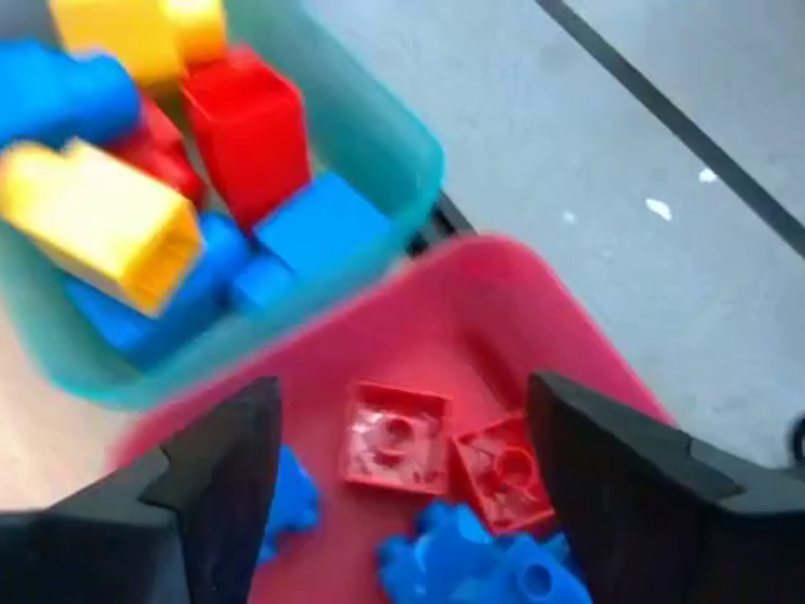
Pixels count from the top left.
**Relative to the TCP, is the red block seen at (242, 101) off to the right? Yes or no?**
no

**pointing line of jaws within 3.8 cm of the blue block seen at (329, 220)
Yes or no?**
yes

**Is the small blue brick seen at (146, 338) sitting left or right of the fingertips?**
left

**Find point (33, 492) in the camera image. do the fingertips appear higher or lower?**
higher

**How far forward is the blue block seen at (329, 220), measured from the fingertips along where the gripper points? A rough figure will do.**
8 cm

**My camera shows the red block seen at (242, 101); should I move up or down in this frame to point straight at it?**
up

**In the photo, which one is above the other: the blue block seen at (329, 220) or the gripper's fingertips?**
the blue block seen at (329, 220)

